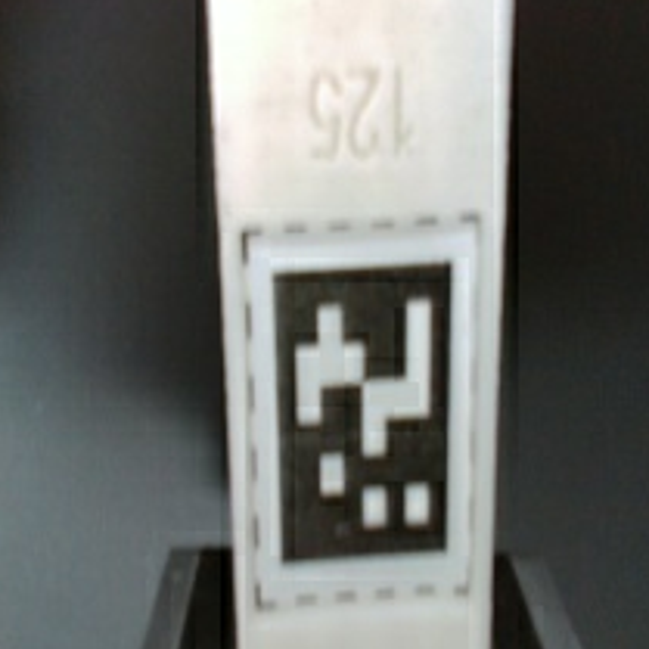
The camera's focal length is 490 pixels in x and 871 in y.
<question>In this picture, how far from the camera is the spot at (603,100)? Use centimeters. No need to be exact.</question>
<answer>9 cm, roughly.</answer>
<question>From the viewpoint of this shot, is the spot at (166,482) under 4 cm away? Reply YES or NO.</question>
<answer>NO</answer>
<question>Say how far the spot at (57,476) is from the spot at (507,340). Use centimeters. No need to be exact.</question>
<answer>About 9 cm, straight-line.</answer>
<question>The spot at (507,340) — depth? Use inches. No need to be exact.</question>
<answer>I'd say 4 in.</answer>
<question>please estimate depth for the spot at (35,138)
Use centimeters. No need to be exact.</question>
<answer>It's about 9 cm away.</answer>
